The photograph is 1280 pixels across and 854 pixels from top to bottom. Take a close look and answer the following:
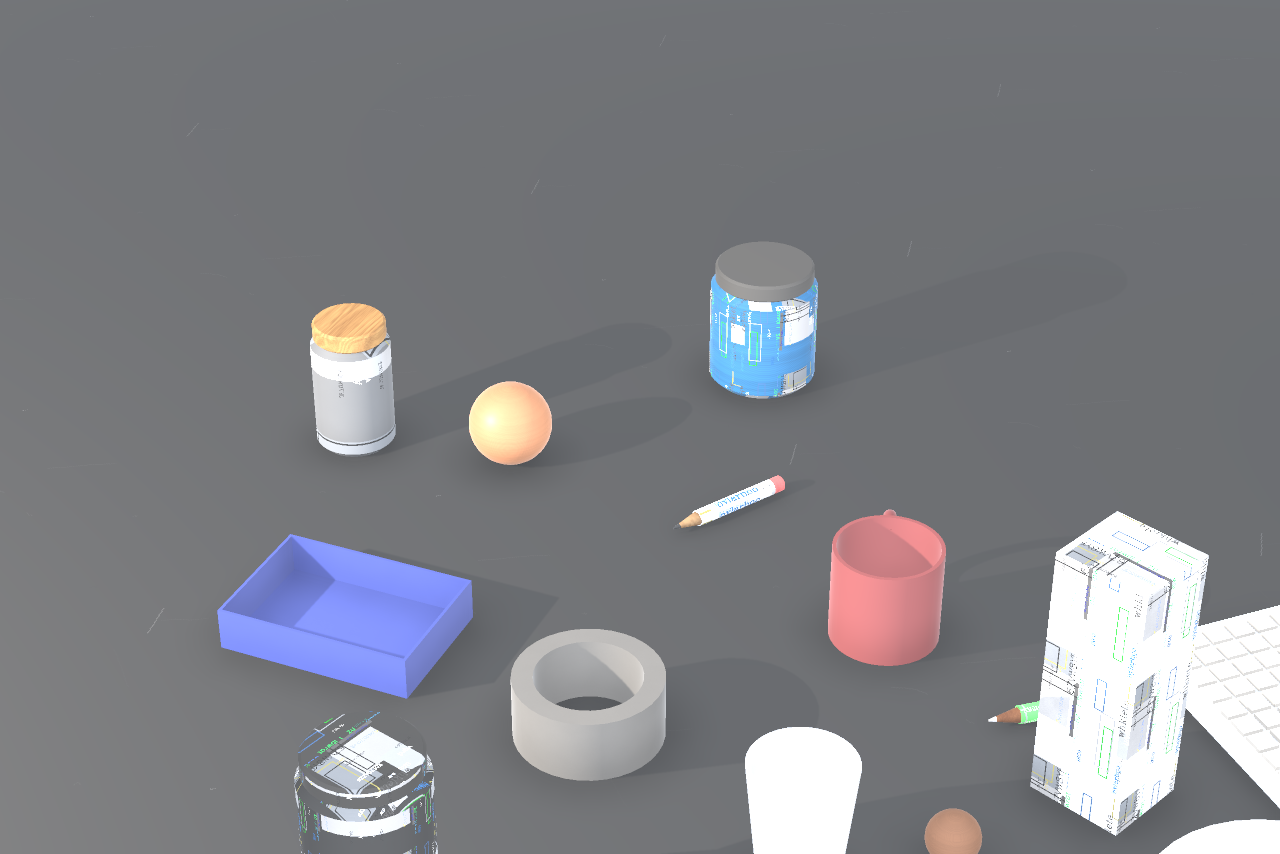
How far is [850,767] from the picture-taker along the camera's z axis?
60.54 inches

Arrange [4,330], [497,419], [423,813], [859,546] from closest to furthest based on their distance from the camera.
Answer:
[423,813]
[859,546]
[497,419]
[4,330]

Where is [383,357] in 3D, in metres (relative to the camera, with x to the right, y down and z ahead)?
(-0.203, -0.055, 1.971)

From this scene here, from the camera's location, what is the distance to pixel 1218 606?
6.034 feet

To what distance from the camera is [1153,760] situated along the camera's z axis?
1621 mm

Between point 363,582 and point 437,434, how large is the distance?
0.725ft

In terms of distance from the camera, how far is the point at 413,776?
145.7 centimetres

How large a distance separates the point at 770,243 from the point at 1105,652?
63.1 centimetres

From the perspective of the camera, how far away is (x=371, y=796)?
56.85 inches

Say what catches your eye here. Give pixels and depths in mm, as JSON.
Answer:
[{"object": "ball", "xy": [953, 833], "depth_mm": 1579}, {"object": "jar", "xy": [365, 787], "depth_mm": 1444}]

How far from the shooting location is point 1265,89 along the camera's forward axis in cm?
261.3

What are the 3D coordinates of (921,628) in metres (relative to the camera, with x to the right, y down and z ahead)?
(0.200, 0.143, 1.769)

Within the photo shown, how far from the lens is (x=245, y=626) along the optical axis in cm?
177.4

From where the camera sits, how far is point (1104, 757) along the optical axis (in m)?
1.604

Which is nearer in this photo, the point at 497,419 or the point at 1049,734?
the point at 1049,734

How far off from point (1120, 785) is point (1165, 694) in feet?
0.217

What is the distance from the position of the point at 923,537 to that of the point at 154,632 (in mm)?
563

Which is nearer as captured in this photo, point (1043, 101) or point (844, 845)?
point (844, 845)
